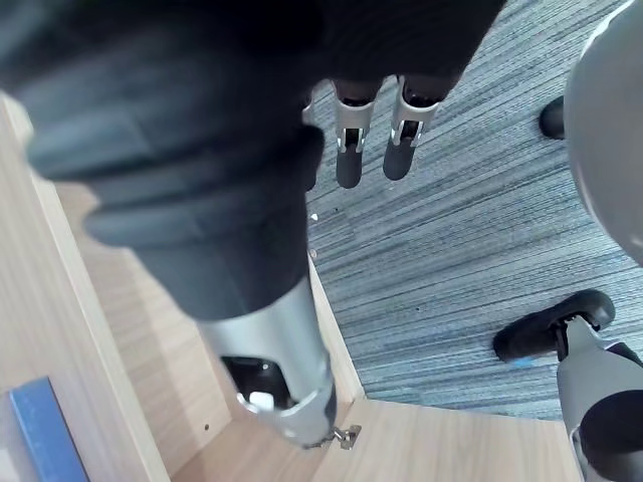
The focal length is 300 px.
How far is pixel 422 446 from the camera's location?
487 mm

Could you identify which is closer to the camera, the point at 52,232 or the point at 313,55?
the point at 313,55

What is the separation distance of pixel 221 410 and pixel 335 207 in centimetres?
58.6

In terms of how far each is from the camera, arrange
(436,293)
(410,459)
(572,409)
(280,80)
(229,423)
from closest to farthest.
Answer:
(280,80) → (572,409) → (410,459) → (436,293) → (229,423)

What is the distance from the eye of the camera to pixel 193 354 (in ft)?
2.510

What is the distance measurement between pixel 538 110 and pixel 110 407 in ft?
2.309

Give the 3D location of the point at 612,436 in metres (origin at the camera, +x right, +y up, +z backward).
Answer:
(0.246, -0.151, -0.242)

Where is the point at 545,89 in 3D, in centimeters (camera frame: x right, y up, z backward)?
(36.6, 25.5, -47.5)

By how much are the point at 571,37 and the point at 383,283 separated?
499 mm

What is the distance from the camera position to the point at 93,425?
32.5cm

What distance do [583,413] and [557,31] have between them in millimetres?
533

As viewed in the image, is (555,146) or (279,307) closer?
(279,307)

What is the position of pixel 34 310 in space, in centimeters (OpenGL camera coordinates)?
(-31.1, -6.6, -34.0)

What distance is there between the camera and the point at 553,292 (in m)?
0.516

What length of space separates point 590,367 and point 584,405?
0.071m

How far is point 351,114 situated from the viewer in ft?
0.452

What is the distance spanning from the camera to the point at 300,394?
75mm

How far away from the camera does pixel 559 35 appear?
456 millimetres

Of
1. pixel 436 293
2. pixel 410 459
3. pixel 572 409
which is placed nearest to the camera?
pixel 572 409

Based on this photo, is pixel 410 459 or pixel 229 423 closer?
pixel 410 459

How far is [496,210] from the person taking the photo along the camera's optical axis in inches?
20.93

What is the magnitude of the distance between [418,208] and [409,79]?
51.7 centimetres

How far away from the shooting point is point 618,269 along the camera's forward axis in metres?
0.473
